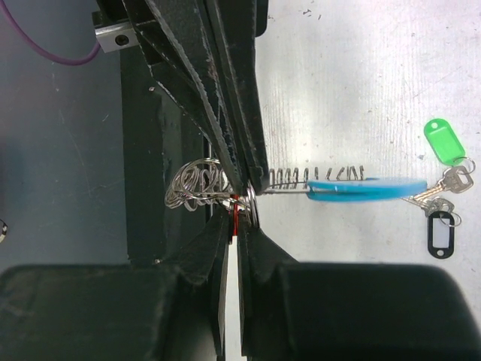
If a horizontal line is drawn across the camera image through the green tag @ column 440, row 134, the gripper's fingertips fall below it.
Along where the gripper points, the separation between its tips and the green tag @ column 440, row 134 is 138 millimeters.
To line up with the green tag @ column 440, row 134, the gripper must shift right.
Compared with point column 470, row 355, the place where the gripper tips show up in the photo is higher.
